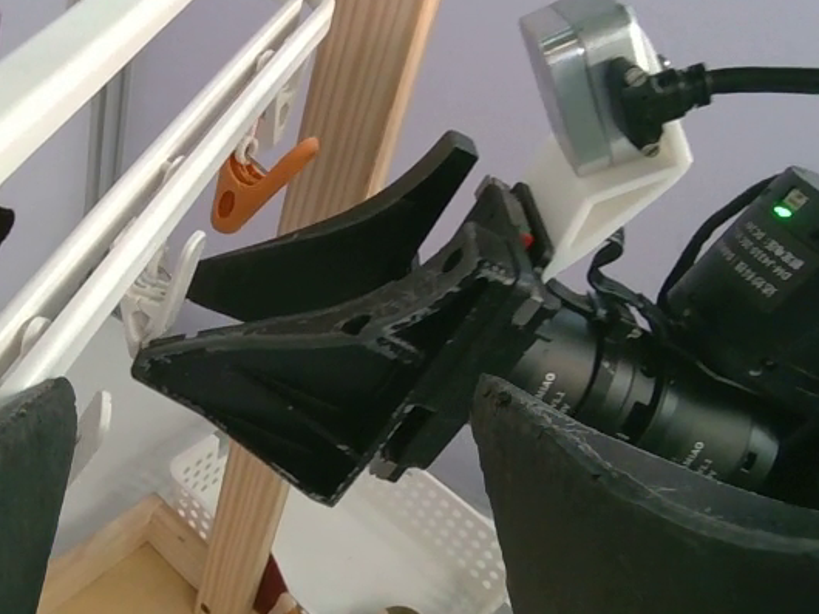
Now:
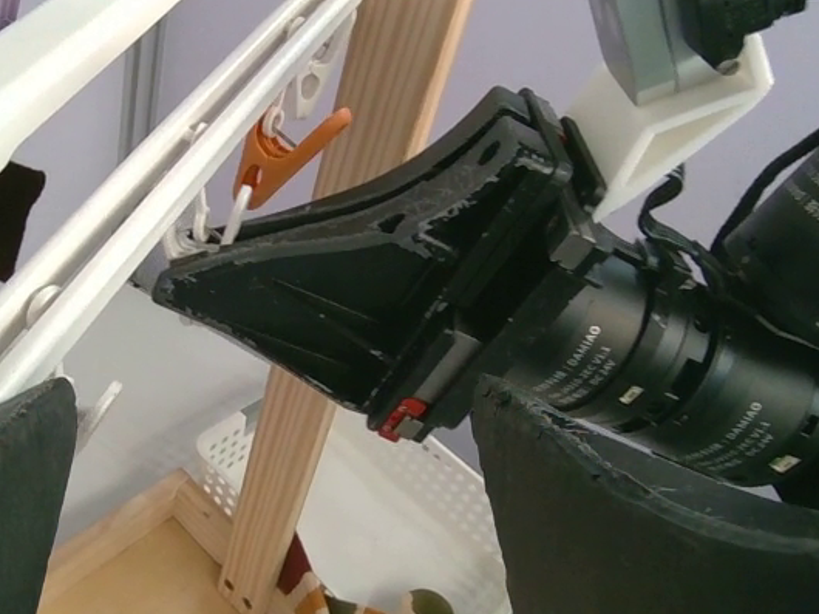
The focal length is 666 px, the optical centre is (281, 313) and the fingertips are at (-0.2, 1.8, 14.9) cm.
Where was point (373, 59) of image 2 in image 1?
[335, 90]
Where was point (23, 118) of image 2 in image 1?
[4, 159]
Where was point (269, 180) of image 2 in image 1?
[242, 207]
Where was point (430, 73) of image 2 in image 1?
[390, 103]
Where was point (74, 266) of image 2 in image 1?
[61, 299]
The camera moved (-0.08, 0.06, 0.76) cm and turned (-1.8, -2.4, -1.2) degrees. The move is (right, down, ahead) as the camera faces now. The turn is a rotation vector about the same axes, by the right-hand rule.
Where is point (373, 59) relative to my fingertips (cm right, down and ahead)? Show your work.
Match in image 1: (335, 90)
Lens distortion: small
Without the rotation = (335, 90) rotated by (1.8, 2.4, 1.2) degrees = (369, 67)
Disparity in y = 67 − 59 = 8 px, too small to triangulate
Estimated depth ≈ 29.8 cm
Right of the camera = (x − centre x) × depth / focal length = (373 − 281) × 29.8 / 666 = 4.1 cm
Down from the camera = (y − centre y) × depth / focal length = (59 − 313) × 29.8 / 666 = -11.4 cm
Offset = (right, down, depth) − fingertips = (4.1, -11.4, 29.8) − (-0.2, 1.8, 14.9) = (4.3, -13.2, 14.9) cm
Between the fingers? no
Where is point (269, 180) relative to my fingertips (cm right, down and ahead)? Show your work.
Match in image 1: (242, 207)
Lens distortion: small
Without the rotation = (242, 207) rotated by (1.8, 2.4, 1.2) degrees = (272, 185)
Disparity in y = 185 − 180 = 5 px, too small to triangulate
Estimated depth ≈ 23.9 cm
Right of the camera = (x − centre x) × depth / focal length = (269 − 281) × 23.9 / 666 = -0.4 cm
Down from the camera = (y − centre y) × depth / focal length = (180 − 313) × 23.9 / 666 = -4.8 cm
Offset = (right, down, depth) − fingertips = (-0.4, -4.8, 23.9) − (-0.2, 1.8, 14.9) = (-0.2, -6.6, 9.0) cm
Between the fingers? no
